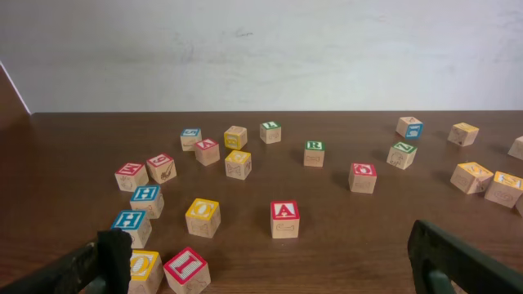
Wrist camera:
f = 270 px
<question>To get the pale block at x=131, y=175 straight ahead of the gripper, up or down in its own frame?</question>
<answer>down</answer>
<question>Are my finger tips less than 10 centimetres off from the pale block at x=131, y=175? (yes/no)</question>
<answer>no</answer>
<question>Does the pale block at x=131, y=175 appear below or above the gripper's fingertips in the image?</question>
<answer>above</answer>
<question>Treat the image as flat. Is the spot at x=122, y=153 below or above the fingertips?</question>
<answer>above</answer>
